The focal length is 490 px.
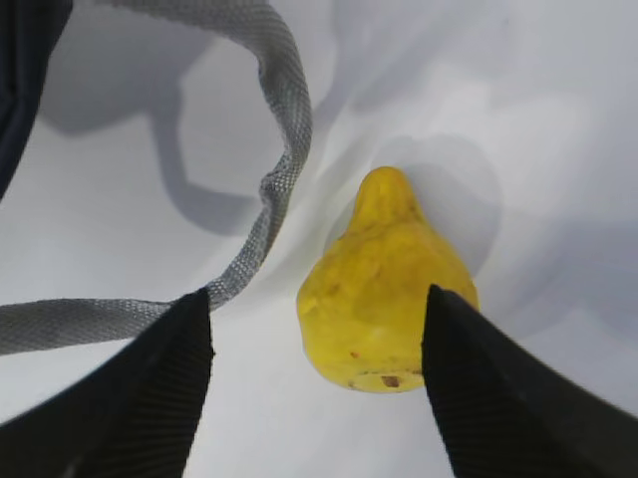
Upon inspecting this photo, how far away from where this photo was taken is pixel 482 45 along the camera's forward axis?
0.224 metres

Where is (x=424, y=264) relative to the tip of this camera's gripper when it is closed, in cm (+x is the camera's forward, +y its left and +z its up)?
(5.1, -3.7, 1.0)

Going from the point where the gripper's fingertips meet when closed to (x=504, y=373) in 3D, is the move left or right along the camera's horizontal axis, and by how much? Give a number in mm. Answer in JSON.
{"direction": "right", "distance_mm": 31}

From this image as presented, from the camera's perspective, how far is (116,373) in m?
0.082

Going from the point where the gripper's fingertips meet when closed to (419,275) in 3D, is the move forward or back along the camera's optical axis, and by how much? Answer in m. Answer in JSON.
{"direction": "forward", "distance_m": 0.048}

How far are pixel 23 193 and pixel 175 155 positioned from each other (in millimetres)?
73

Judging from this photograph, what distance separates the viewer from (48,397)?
0.777 ft

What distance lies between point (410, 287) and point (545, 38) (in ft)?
0.457

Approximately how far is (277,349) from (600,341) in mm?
152

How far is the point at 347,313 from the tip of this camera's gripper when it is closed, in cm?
5.0

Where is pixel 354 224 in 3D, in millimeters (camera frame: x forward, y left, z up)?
(199, -13, -2)

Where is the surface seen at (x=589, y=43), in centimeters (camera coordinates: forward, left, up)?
(22.3, -12.1, 8.0)

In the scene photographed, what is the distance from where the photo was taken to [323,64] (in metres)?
0.224

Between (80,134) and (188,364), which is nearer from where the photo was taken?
(188,364)

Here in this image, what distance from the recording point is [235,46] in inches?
8.81

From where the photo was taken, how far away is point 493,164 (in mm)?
226

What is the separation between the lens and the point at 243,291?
0.233 m

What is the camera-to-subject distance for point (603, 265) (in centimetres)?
22.9

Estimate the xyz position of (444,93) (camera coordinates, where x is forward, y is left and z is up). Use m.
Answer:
(0.225, -0.056, 0.059)

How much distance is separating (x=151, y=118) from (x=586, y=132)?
0.657 feet

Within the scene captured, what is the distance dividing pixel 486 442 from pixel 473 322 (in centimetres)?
2.3

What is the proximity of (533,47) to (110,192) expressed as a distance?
0.675ft

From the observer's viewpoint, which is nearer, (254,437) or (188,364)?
(188,364)

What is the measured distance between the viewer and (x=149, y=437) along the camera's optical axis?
0.263 ft
